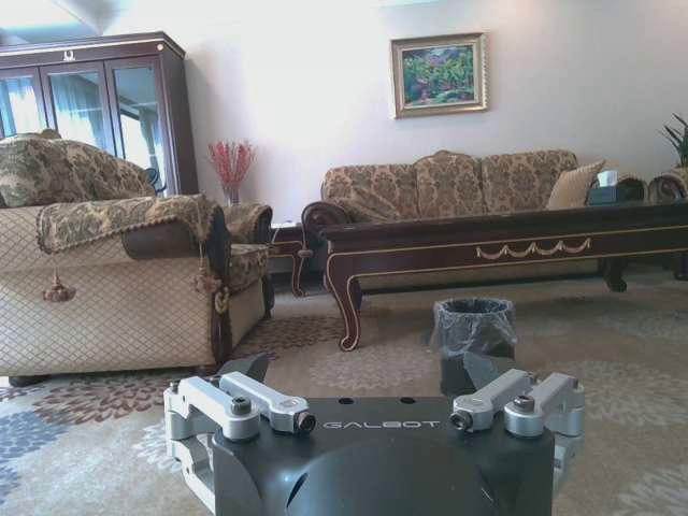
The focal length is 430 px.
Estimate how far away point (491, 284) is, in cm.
288.5
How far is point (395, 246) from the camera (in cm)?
169.9
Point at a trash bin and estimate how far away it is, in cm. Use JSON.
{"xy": [476, 325], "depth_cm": 113.8}
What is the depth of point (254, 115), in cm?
368.3
